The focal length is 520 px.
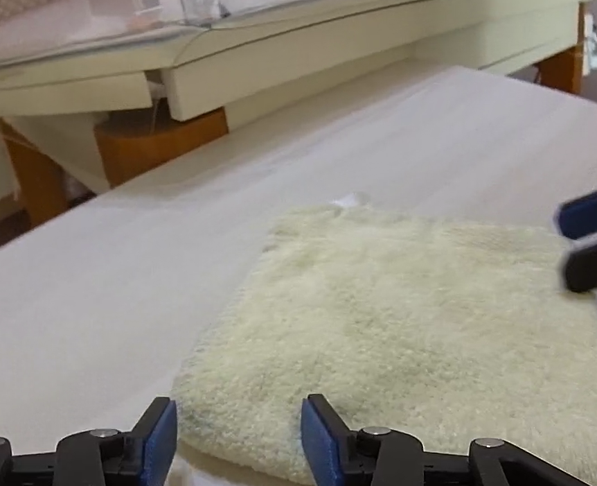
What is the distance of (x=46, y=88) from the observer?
0.357 meters

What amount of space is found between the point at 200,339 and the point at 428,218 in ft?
0.426

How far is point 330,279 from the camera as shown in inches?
8.85

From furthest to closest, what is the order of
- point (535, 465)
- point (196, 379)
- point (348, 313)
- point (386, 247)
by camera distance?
point (386, 247), point (348, 313), point (196, 379), point (535, 465)

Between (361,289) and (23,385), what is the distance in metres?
0.154

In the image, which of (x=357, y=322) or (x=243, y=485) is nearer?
(x=243, y=485)

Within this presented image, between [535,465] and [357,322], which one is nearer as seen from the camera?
[535,465]

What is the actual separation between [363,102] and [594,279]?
0.922ft

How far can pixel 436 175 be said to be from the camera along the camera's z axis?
0.314m

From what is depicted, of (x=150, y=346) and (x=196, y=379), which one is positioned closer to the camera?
(x=196, y=379)

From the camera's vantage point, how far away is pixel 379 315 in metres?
0.192

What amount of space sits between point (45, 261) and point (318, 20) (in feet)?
0.929

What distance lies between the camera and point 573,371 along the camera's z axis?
16.1 centimetres

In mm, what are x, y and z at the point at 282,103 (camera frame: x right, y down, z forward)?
(-12, -119, 432)

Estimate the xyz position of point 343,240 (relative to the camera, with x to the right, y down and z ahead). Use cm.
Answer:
(2.2, -0.1, 24.9)

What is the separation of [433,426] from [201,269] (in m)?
0.148

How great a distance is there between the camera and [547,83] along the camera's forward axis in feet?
3.183

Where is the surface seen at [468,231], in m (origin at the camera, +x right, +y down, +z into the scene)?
(0.084, -0.007, 0.245)

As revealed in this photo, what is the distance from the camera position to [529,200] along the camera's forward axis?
28.3cm

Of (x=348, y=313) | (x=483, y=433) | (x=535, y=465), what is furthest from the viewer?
(x=348, y=313)

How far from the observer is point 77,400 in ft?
0.630

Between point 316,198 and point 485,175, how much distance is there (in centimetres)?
10.9

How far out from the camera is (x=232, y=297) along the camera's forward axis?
238 millimetres
